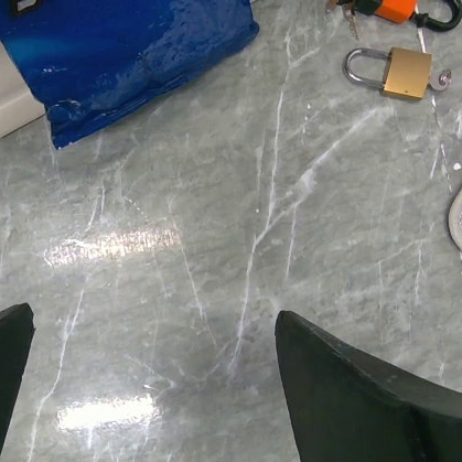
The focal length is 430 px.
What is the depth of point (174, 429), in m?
0.338
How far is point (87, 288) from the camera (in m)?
0.344
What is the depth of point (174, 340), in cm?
34.1
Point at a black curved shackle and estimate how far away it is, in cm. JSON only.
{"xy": [422, 21], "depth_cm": 34.1}
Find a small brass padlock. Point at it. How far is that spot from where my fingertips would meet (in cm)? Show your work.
Where the fingertips would meet: pixel (153, 318), depth: about 14.9 cm
Small brass padlock: pixel (408, 71), depth: about 33.5 cm
Ahead = object depth - fingertip depth = 33.5 - 14.9 = 18.6 cm
Right of the fingertips: about 19.3 cm
Down from the fingertips: about -17.2 cm
Distance = sqrt(ahead^2 + right^2 + down^2) = sqrt(18.6^2 + 19.3^2 + (-17.2)^2) = 31.8 cm
